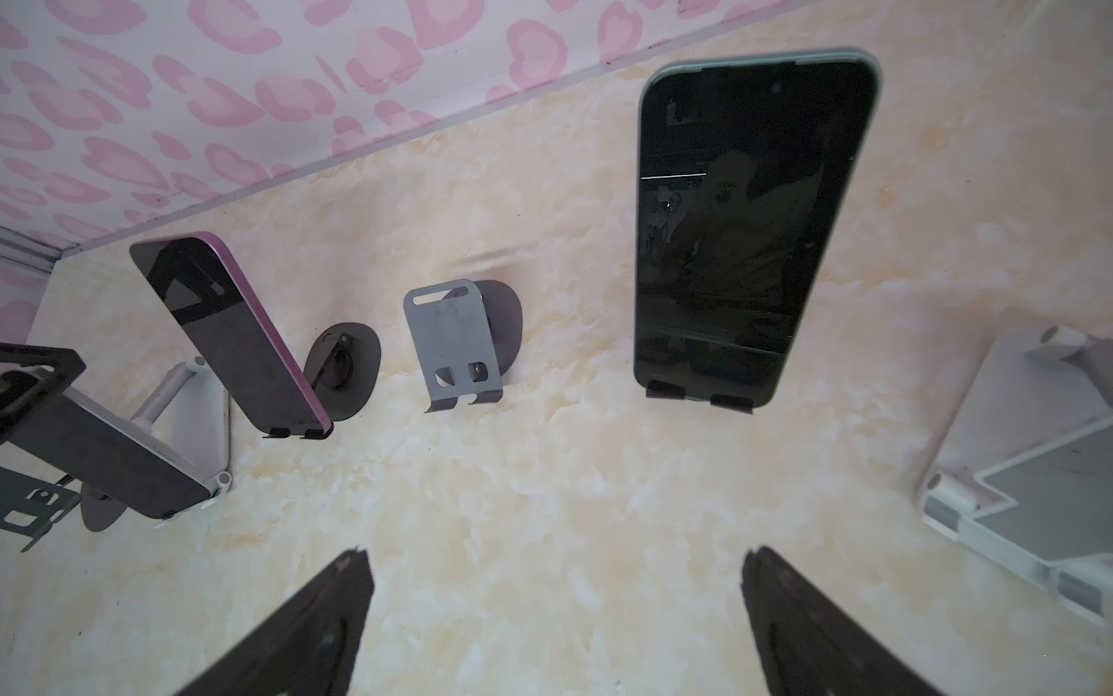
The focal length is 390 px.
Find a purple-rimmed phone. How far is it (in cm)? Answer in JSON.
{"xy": [232, 337], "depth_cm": 25.6}
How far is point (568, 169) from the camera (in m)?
0.329
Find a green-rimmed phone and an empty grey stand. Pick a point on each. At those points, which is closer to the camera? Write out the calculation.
Green-rimmed phone: pixel (752, 229), depth ≈ 14.8 cm
Empty grey stand: pixel (451, 344), depth ≈ 27.6 cm
Compare the depths: 14.8 < 27.6
Closer to the camera: green-rimmed phone
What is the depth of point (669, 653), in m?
0.219
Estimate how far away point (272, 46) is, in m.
0.347
